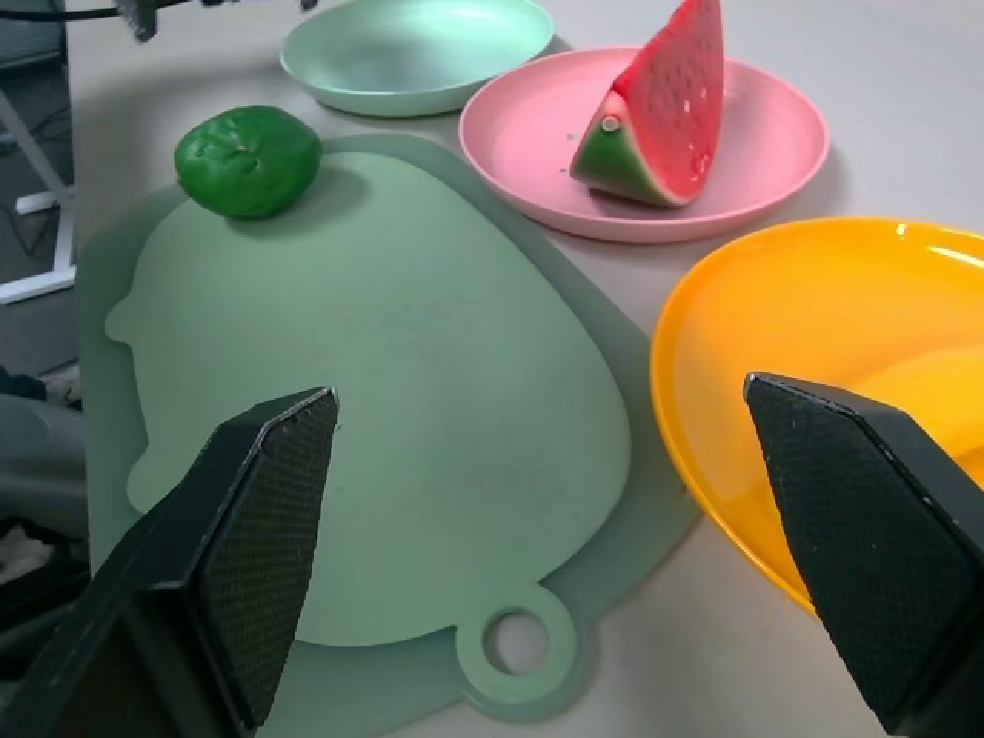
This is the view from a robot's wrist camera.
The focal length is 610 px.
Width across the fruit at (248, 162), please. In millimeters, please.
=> 64 mm
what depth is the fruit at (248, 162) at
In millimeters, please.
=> 285 mm
